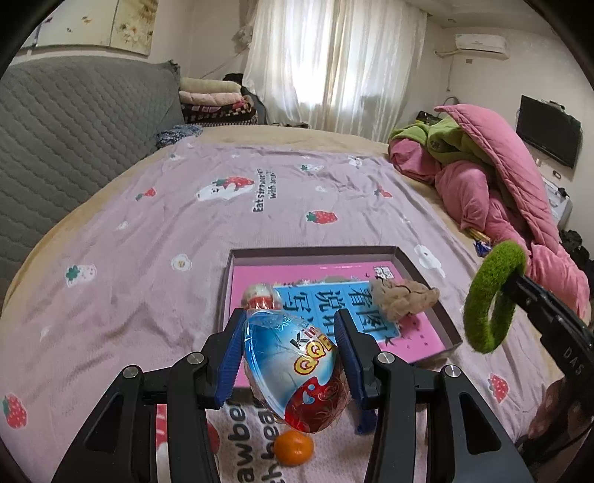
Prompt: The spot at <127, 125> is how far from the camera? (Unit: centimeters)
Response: The spot at <127, 125> sits about 71.8 centimeters away.

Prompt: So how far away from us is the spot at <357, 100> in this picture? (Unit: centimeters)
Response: 228.5 centimeters.

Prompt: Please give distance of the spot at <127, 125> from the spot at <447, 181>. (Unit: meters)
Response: roughly 1.354 meters

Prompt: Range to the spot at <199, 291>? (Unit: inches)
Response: Estimated at 12.4 inches.

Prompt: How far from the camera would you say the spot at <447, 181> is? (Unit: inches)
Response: Somewhere near 26.0 inches.

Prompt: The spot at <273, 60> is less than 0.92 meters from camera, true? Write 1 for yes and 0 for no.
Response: 0

